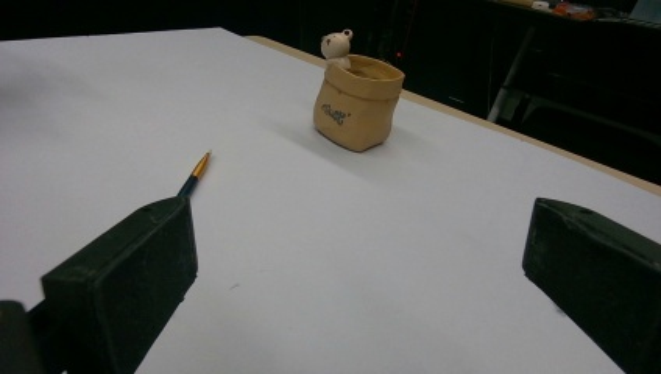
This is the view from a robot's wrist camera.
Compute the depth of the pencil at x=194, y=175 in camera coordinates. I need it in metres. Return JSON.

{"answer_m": 0.268}

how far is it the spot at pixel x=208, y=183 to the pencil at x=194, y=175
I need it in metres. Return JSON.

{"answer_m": 0.013}

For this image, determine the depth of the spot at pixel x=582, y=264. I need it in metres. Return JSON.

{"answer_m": 0.072}

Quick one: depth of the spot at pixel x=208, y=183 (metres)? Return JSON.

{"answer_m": 0.276}

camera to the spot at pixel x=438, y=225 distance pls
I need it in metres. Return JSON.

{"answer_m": 0.273}

